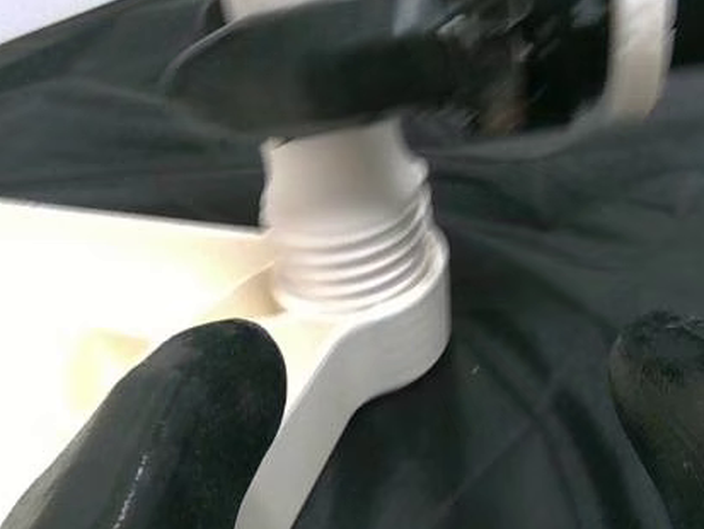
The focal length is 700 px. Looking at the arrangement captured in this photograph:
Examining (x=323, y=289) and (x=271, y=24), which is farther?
(x=323, y=289)

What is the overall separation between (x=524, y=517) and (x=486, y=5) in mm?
119

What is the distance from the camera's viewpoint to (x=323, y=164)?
177 millimetres

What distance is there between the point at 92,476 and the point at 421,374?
15.7cm

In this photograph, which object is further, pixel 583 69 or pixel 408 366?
pixel 408 366

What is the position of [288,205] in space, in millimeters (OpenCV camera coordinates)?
(-17, -16, 188)

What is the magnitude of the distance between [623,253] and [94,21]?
1.520ft

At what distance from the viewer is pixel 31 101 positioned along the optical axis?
463 millimetres

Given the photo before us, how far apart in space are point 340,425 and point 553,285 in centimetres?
9.1

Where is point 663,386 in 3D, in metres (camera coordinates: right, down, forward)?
(0.038, 0.015, 0.081)

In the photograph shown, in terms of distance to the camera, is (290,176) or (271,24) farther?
(290,176)

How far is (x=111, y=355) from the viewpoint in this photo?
0.731ft

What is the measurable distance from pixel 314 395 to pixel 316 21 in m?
0.095

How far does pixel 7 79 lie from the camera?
1.632ft

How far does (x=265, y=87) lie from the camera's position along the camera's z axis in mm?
129

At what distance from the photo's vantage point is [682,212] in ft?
0.843

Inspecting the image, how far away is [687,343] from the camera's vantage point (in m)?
0.080

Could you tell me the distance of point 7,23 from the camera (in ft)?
1.734

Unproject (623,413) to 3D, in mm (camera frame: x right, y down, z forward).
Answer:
(38, 21, 94)

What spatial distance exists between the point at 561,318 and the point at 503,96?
4.18 inches

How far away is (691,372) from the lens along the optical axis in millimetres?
76
